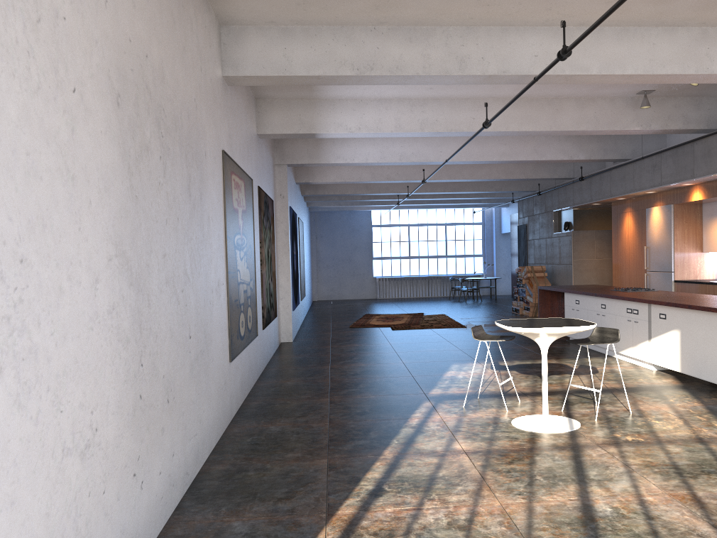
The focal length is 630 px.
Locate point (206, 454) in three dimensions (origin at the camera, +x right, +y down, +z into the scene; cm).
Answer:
(-122, 150, 510)

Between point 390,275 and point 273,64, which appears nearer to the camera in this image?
point 273,64

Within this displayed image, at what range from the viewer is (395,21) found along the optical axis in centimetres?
640

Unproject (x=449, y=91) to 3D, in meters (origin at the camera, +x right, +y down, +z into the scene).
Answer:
(1.31, -2.56, 9.10)

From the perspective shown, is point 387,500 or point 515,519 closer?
point 515,519

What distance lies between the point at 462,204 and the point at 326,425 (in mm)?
18917

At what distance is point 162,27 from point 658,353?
690 centimetres

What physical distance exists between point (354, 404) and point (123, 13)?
4.60 m

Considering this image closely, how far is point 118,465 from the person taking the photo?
306 centimetres

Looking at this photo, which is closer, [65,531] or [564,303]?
[65,531]

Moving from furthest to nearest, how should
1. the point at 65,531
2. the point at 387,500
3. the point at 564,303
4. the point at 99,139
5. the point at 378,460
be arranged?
the point at 564,303
the point at 378,460
the point at 387,500
the point at 99,139
the point at 65,531

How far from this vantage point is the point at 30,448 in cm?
221

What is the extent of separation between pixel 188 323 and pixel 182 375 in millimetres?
407

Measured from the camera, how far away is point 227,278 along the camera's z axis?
6316mm

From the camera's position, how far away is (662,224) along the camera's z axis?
1161 cm

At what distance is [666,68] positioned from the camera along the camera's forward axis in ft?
21.8

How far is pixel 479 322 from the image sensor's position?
14.9m

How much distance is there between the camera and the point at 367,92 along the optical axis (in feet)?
29.8

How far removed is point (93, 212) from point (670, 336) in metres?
7.03

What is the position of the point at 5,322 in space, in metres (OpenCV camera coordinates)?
(-1.14, 0.17, 2.07)

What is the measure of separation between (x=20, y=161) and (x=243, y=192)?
5522 mm

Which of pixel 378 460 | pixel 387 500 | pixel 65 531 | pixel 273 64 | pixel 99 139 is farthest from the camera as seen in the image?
pixel 273 64

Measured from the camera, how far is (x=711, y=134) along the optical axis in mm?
9179
